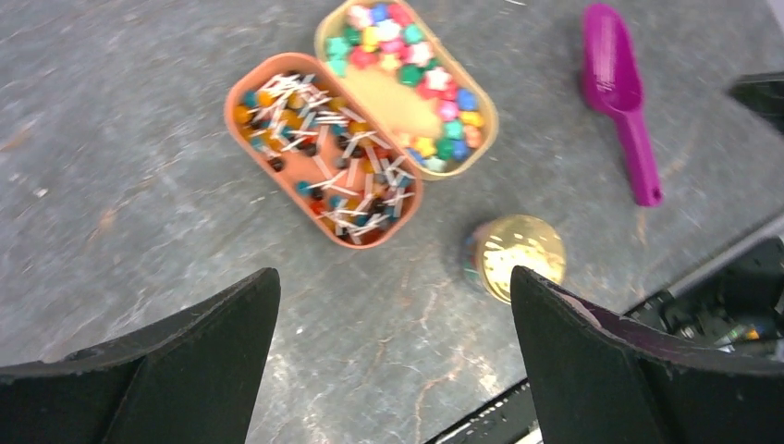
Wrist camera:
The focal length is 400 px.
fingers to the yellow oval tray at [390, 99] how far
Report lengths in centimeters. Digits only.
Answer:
29.9
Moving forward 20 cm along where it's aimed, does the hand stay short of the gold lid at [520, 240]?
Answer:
no
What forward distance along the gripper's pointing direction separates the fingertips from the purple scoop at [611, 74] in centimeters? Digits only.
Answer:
32.7
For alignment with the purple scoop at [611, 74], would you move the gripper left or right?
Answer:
right
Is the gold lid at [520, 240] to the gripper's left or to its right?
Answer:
right
